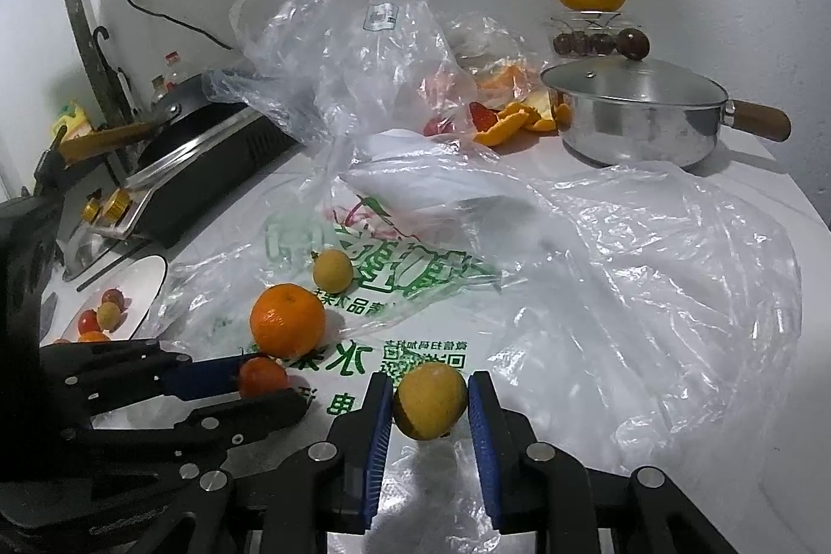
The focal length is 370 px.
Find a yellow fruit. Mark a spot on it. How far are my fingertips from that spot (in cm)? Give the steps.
Where the fingertips would meet: at (431, 386), depth ≈ 12.9 cm
Yellow fruit: at (430, 400), depth ≈ 11.0 cm
Ahead = object depth - fingertip depth = 11.0 - 12.9 = -1.9 cm
Right of the fingertips ≈ -0.1 cm
Down from the fingertips ≈ -0.1 cm
Total distance = sqrt(ahead^2 + right^2 + down^2) = sqrt((-1.9)^2 + (-0.1)^2 + (-0.1)^2) = 1.9 cm
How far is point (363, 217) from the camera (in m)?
0.220
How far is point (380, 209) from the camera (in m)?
0.196
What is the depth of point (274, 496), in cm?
6.1
